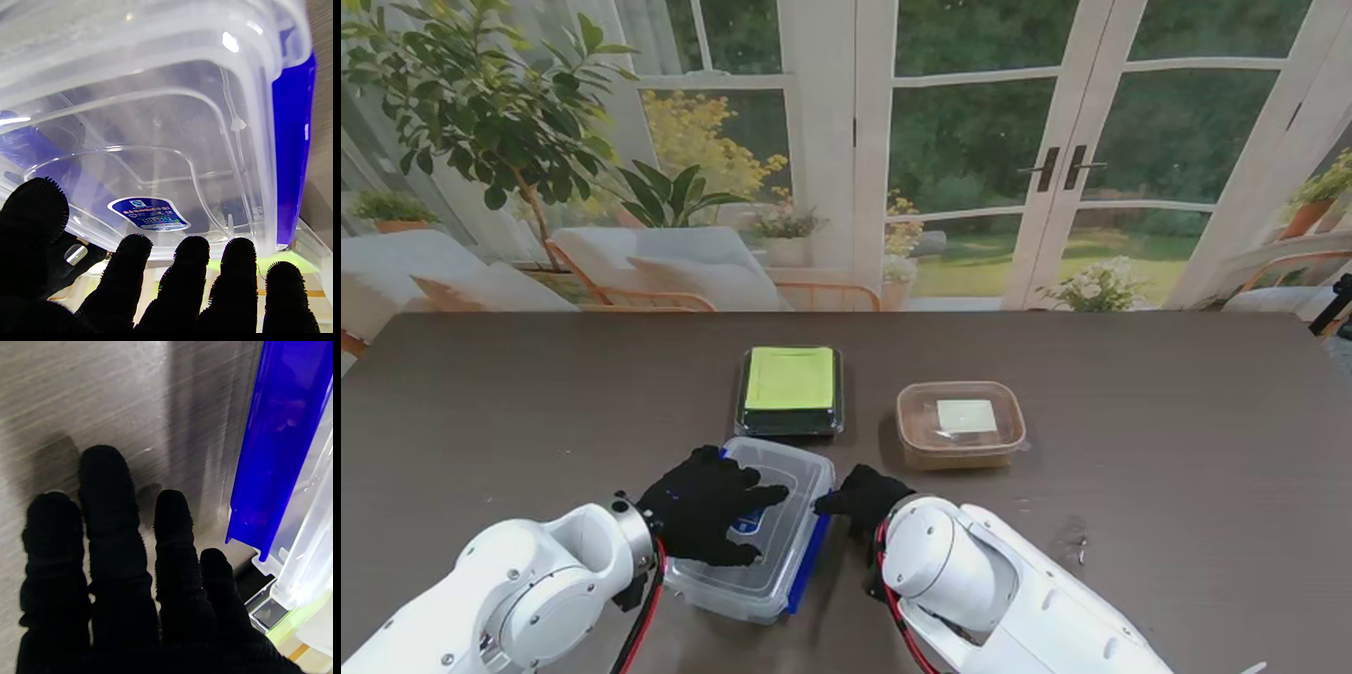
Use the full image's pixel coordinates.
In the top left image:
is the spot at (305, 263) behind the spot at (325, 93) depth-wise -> Yep
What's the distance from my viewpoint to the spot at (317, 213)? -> 313 millimetres
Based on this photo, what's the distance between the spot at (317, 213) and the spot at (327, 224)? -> 46 millimetres
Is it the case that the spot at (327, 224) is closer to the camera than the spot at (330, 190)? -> Nope
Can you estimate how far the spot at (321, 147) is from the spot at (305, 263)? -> 159 millimetres
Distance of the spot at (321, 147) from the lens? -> 200 millimetres
